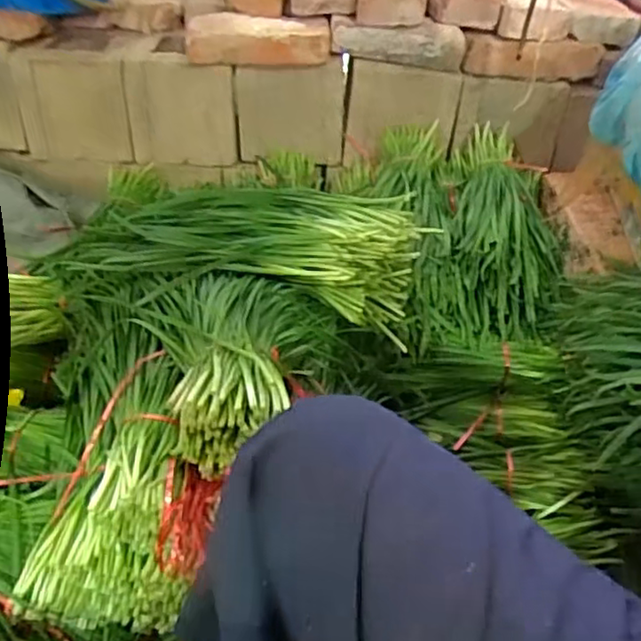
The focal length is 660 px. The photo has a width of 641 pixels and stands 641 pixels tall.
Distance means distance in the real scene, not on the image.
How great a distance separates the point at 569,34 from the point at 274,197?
23.84 inches

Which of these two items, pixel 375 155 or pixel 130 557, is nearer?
pixel 130 557

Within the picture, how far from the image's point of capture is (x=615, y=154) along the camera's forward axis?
3.241ft

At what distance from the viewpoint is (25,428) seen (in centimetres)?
84.4

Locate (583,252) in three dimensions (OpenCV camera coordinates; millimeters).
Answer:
(412, -106, 1029)

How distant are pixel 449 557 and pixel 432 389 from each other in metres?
0.526

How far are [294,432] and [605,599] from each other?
20.9cm

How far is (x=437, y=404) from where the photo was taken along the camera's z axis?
897 mm

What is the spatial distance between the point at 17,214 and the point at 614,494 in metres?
1.049

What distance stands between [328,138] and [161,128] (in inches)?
12.83

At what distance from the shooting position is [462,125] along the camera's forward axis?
1239 mm

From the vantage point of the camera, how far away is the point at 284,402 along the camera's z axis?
59.6 centimetres

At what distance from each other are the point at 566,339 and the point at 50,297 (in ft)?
2.348

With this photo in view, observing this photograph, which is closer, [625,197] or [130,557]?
[130,557]

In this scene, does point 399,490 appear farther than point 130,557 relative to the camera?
No

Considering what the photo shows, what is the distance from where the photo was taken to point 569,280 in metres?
0.988

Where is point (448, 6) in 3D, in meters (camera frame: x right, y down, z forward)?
(0.224, -0.548, 1.149)

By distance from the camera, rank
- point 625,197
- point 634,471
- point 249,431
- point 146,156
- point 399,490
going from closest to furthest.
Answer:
point 399,490 → point 249,431 → point 634,471 → point 625,197 → point 146,156

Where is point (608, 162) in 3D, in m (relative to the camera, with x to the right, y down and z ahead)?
(0.439, -0.240, 1.003)

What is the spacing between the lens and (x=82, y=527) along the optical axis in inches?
25.23

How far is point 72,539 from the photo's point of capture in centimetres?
64.2

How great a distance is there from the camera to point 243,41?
118.2 centimetres

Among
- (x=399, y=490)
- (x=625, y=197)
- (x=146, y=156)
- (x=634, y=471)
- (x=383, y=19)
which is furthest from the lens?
(x=146, y=156)
